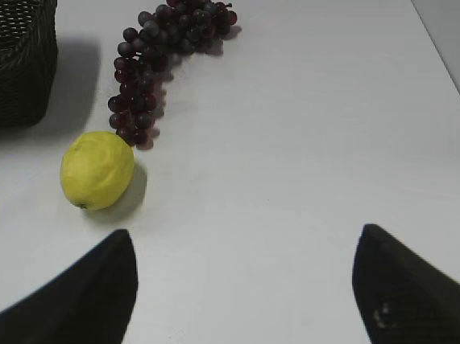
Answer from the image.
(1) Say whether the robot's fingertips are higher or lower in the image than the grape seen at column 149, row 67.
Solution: lower
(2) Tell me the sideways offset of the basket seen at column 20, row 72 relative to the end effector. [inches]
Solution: 8 inches to the left
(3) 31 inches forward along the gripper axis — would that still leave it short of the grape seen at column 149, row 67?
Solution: no
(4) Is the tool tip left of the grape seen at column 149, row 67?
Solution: no
